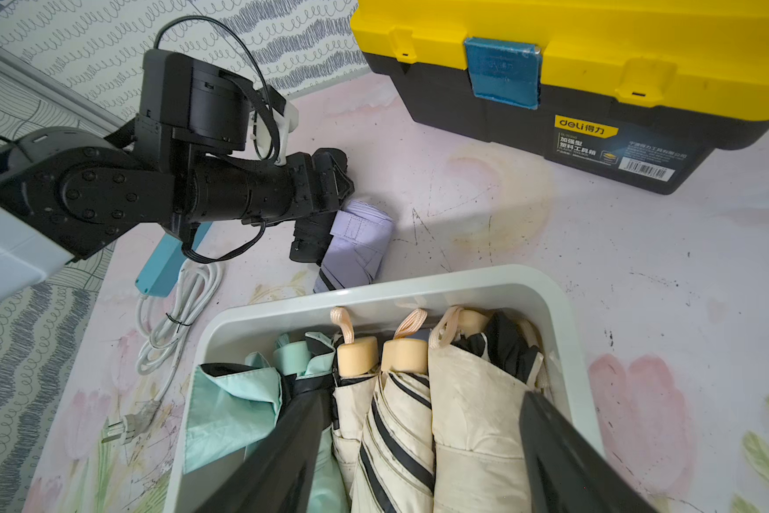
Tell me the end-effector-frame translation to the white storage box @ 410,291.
Move 0.6 centimeters left, 3.1 centimeters down and 10.6 centimeters forward.
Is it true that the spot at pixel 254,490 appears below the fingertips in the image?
Yes.
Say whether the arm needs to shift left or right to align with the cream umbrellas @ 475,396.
Confirmed: right.
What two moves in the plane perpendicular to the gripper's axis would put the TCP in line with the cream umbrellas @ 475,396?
In the tool frame, pointing the fingers straight at the cream umbrellas @ 475,396 calls for a shift of 3.6 centimeters right and 7.6 centimeters down.
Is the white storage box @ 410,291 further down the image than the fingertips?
No.
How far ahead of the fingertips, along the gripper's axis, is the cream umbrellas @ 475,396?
It's 6.5 centimeters.
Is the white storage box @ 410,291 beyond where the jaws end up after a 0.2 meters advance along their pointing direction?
no
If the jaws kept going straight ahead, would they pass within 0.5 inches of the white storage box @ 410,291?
no
